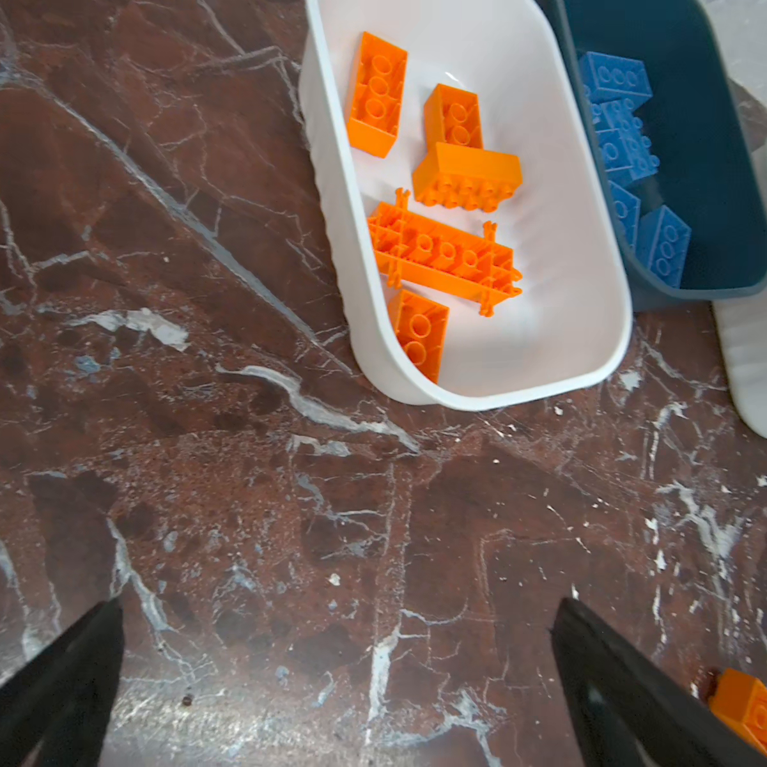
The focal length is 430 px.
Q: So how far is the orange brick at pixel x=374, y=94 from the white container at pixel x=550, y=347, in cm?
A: 18.7 centimeters
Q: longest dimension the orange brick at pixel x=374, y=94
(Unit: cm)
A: 7.1 centimeters
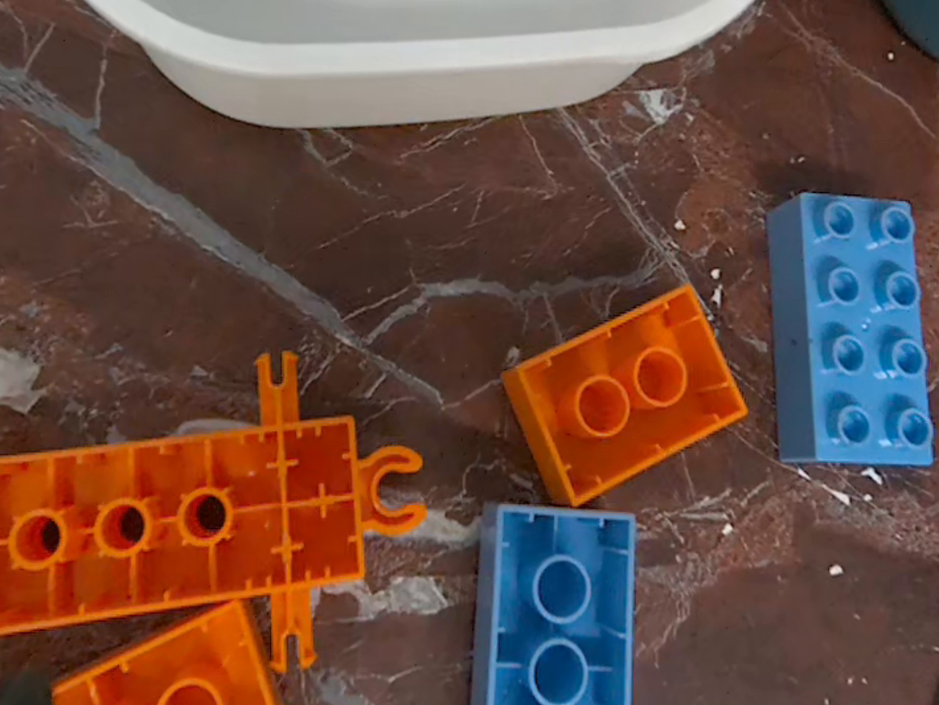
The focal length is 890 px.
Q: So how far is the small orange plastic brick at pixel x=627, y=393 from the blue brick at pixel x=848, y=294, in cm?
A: 6.3 centimeters
